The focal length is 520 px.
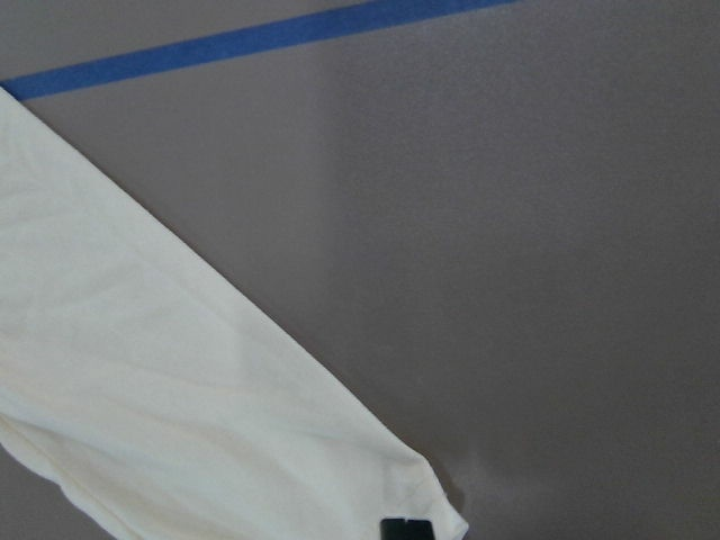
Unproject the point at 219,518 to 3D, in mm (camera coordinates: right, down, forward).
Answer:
(-53, 93, 194)

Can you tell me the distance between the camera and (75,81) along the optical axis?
21.0 centimetres

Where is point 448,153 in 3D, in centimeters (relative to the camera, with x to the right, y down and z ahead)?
(3.0, -3.9, 17.7)

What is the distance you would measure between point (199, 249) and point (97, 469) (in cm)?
9.7

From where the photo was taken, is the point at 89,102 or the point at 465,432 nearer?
the point at 465,432

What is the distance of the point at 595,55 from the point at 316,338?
0.133 meters

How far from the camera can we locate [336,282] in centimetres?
18.7

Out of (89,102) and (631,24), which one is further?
(89,102)

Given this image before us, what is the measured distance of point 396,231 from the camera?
7.15 inches

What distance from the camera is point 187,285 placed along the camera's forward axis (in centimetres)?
19.9

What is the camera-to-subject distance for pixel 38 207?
8.42 inches

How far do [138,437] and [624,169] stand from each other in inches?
7.79

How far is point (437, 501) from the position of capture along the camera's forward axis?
173 millimetres

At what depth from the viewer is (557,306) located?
0.170 meters

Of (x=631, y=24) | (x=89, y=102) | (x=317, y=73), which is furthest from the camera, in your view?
(x=89, y=102)

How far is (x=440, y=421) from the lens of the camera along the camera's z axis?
178 mm

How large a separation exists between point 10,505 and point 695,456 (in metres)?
0.263

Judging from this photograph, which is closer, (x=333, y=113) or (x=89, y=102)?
(x=333, y=113)

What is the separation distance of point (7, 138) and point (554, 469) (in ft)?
0.813

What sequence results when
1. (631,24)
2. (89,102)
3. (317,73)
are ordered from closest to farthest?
(631,24), (317,73), (89,102)

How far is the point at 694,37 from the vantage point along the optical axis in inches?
6.31

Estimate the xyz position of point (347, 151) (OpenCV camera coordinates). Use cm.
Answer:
(-0.5, -4.2, 18.5)

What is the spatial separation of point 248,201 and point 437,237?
7.1 cm
